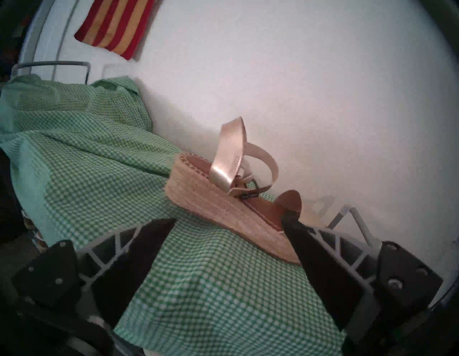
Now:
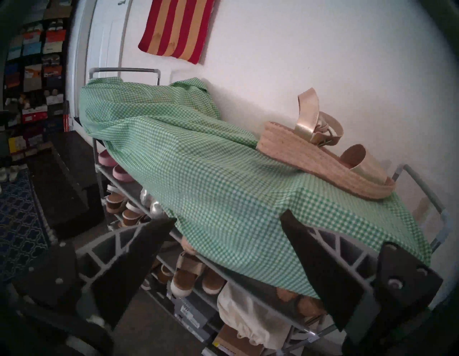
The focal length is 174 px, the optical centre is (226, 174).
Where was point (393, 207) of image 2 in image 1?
hidden
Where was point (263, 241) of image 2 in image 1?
[150, 333]
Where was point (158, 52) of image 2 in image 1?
[94, 43]
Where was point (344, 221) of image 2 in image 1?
[253, 323]
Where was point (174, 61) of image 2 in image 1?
[108, 54]
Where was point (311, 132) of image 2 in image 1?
[229, 183]
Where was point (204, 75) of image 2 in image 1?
[138, 73]
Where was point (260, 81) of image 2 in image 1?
[199, 91]
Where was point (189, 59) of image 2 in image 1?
[123, 54]
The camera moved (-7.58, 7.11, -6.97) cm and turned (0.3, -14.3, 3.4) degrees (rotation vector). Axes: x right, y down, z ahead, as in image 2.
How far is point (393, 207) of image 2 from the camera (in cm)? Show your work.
In image 1: hidden, so can't triangulate
Depth ≈ 24.2 cm
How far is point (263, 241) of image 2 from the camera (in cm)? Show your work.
In image 1: (150, 333)
Lens distortion: too large to triangulate
Depth ≈ 21.9 cm
